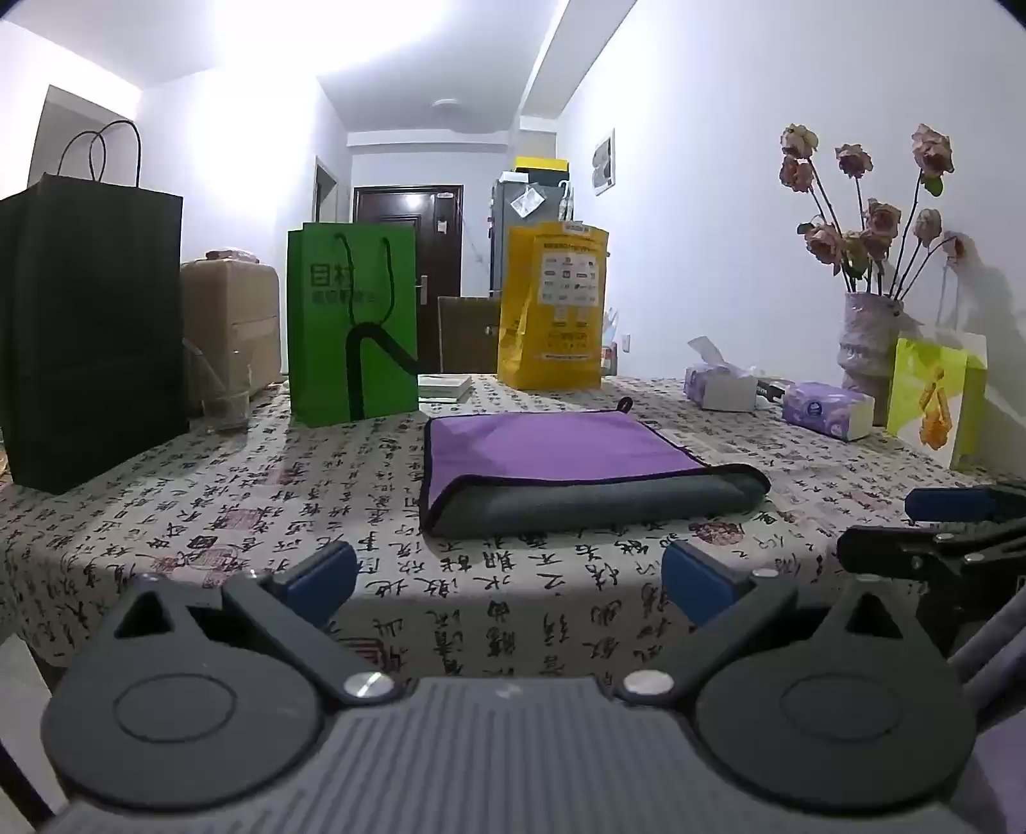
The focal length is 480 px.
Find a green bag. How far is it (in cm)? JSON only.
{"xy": [351, 273], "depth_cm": 58.5}
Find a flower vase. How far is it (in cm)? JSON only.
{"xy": [871, 317], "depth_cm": 65.6}
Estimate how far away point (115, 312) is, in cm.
38.6
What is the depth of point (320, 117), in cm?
309.9
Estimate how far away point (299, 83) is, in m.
2.481
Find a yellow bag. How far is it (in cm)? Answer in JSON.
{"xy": [553, 290], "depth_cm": 81.1}
